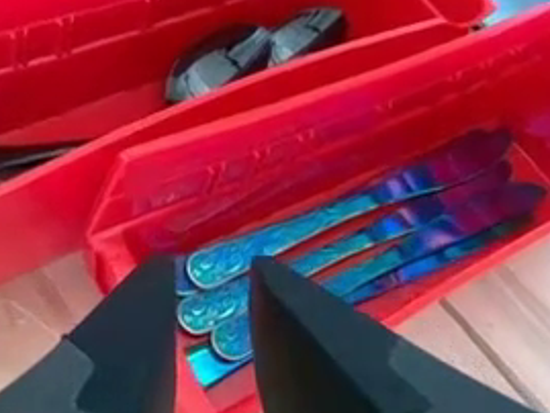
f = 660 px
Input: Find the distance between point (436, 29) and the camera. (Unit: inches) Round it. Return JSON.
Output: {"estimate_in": 13}
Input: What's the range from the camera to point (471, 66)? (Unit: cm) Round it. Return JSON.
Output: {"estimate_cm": 35}
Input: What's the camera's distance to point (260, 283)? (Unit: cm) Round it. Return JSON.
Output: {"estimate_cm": 10}
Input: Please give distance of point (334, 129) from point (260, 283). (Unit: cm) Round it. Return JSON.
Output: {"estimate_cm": 23}
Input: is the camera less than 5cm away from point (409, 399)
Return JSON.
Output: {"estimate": false}
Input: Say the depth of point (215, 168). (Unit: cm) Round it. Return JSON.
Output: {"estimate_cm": 29}
